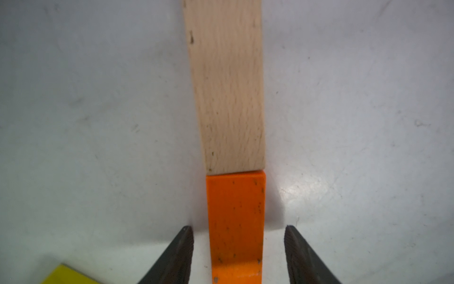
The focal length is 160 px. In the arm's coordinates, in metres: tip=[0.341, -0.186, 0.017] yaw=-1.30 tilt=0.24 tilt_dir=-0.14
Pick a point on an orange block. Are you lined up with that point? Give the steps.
Orange block: pixel (236, 221)
Going straight down, the gripper lands at: (234, 232)
Gap right in the picture ≈ 0.000 m
Gap up in the picture ≈ 0.018 m
Picture right, in the arm's axes = (cos(yaw), sin(yaw)) = (cos(-1.30), sin(-1.30)) = (0.267, -0.964)
Picture up, in the arm's axes = (-sin(yaw), cos(yaw)) = (0.964, 0.267)
Move = gap right × picture right + gap up × picture up = 0.000 × (0.267, -0.964) + 0.018 × (0.964, 0.267) = (0.017, 0.005) m
Target = tip + move = (0.341, -0.186) + (0.017, 0.005) = (0.358, -0.181) m
Length of the move = √(0.017² + 0.005²) = 0.018 m
Lined up (within 0.02 m)? 0.018 < 0.02, so yes
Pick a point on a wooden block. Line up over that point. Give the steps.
Wooden block: pixel (229, 86)
Going straight down, the gripper lands at: (234, 232)
Gap right in the picture ≈ -0.004 m
Gap up in the picture ≈ 0.077 m
Picture right, in the arm's axes = (cos(yaw), sin(yaw)) = (cos(-1.30), sin(-1.30)) = (0.267, -0.964)
Picture up, in the arm's axes = (-sin(yaw), cos(yaw)) = (0.964, 0.267)
Move = gap right × picture right + gap up × picture up = -0.004 × (0.267, -0.964) + 0.077 × (0.964, 0.267) = (0.073, 0.024) m
Target = tip + move = (0.341, -0.186) + (0.073, 0.024) = (0.414, -0.162) m
Length of the move = √(0.073² + 0.024²) = 0.077 m
Lined up already (within 0.02 m)? 0.077 ≥ 0.02, so no
